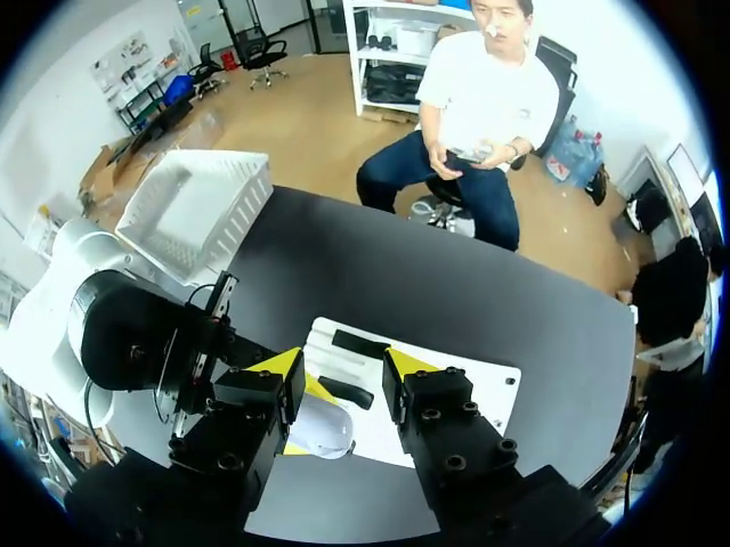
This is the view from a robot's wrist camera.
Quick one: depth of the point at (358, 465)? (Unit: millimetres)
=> 231 mm
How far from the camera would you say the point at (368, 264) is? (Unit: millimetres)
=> 344 mm
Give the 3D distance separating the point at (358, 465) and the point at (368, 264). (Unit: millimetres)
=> 282 mm
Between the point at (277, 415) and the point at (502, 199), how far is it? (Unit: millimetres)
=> 833 mm
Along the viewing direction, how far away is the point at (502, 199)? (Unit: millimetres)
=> 662 mm
